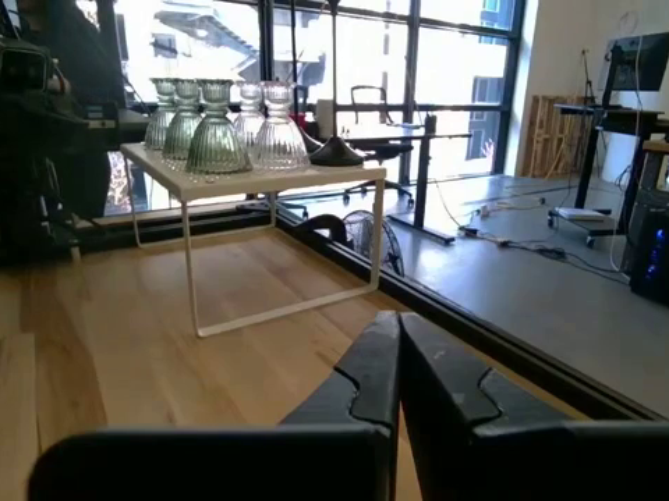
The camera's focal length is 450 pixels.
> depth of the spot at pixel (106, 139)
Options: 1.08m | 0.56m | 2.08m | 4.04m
0.56m
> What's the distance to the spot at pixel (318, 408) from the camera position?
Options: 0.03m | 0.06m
0.06m
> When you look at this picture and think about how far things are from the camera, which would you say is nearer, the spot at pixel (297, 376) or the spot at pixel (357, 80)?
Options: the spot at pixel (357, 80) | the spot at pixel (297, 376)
the spot at pixel (297, 376)
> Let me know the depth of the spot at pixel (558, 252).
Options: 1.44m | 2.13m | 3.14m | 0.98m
3.14m
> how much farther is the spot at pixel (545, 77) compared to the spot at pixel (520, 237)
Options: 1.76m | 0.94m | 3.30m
1.76m
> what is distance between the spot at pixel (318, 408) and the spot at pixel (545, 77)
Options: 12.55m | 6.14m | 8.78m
6.14m
